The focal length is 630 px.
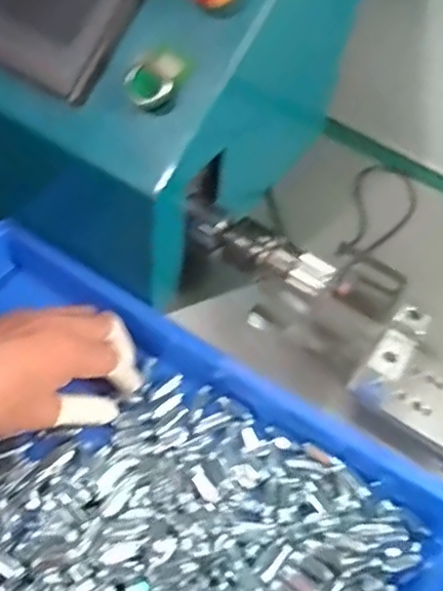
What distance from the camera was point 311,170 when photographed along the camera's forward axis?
2.014 ft

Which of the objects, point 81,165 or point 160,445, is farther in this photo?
point 81,165

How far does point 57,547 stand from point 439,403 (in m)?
0.274

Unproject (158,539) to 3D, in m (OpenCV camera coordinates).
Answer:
(-0.041, 0.156, 0.422)

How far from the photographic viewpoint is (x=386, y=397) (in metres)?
0.450

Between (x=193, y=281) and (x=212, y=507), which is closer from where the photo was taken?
(x=212, y=507)

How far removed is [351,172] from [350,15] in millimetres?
149

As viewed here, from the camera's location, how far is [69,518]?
42.6cm

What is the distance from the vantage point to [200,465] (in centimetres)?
45.8

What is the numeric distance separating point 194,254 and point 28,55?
20.7 cm

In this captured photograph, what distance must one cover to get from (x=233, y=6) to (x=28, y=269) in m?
0.287

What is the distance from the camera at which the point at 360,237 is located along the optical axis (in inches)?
22.87

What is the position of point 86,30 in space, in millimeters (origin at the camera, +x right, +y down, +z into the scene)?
(-91, -178, 414)

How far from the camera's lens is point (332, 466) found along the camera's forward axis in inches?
18.20

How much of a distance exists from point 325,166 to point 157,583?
0.398m

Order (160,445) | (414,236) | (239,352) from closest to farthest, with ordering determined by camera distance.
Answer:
(160,445)
(239,352)
(414,236)

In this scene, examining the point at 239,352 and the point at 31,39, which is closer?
the point at 31,39

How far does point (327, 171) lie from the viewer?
61.6 centimetres

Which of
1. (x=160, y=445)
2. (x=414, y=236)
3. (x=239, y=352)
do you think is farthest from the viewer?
(x=414, y=236)

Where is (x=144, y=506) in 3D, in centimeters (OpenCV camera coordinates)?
(-5.2, 14.0, 43.4)

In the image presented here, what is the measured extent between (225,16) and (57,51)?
0.116 m

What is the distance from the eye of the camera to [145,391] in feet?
1.630

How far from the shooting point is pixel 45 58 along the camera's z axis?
1.370 feet
